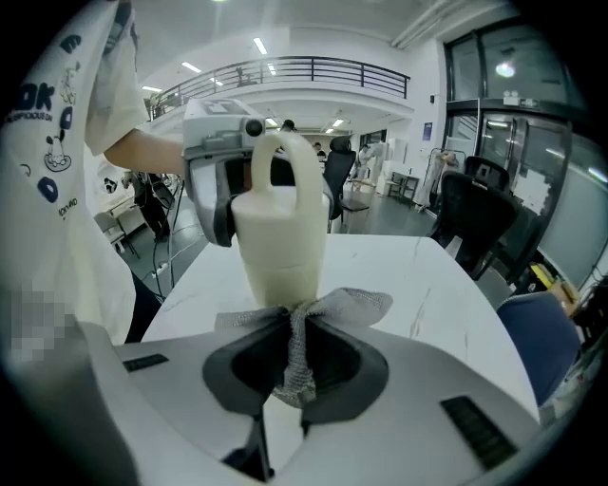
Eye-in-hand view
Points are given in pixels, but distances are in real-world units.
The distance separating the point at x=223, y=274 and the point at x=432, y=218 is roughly 3.9 m.
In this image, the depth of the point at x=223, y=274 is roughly 0.3 m.
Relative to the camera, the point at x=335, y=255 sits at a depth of 0.3 m.
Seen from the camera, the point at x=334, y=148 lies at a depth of 1.2 m.
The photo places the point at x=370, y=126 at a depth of 3.9 m.
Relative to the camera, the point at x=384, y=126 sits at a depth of 3.6 m.
